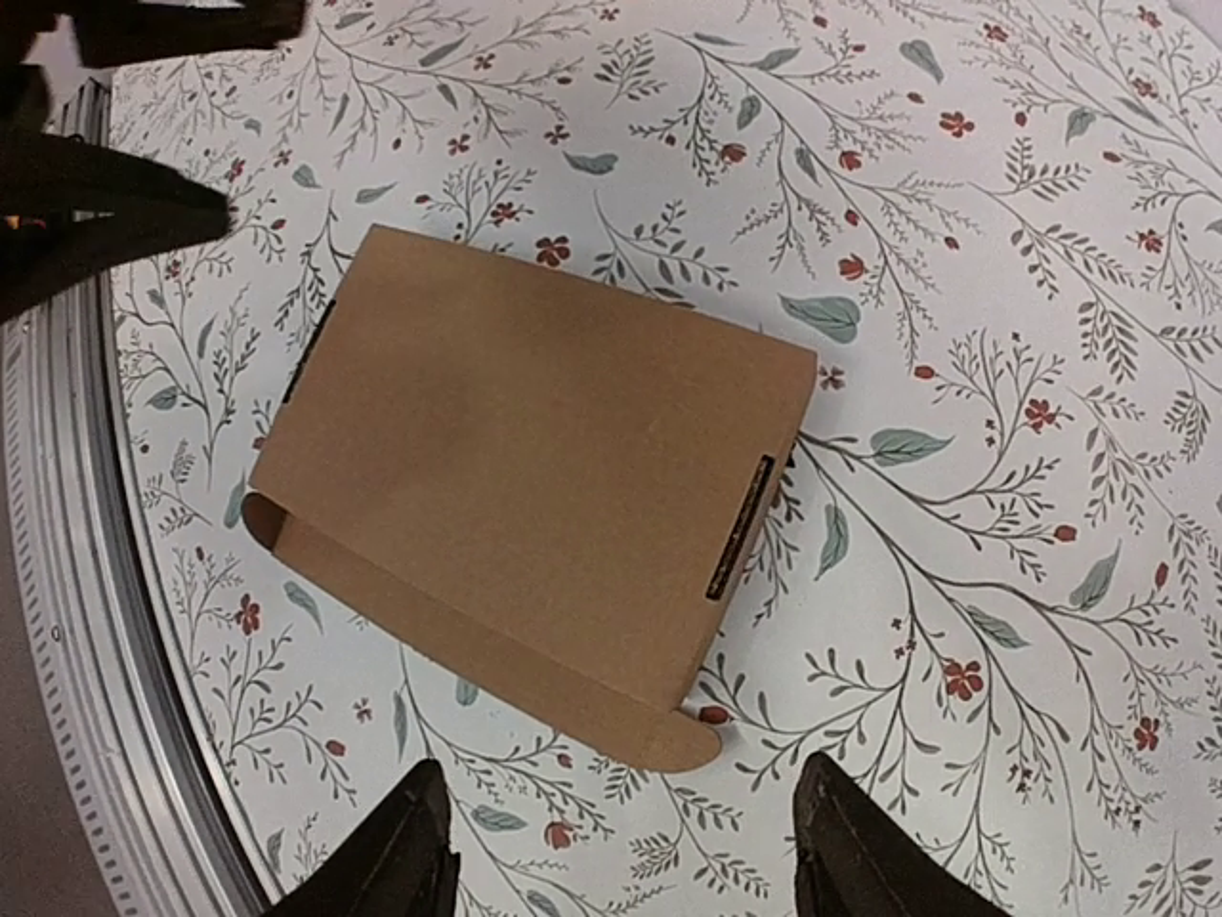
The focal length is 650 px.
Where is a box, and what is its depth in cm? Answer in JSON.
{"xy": [524, 459], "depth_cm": 22.5}
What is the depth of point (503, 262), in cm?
24.5
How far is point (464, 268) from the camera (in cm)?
24.9
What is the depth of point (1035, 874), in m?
0.18
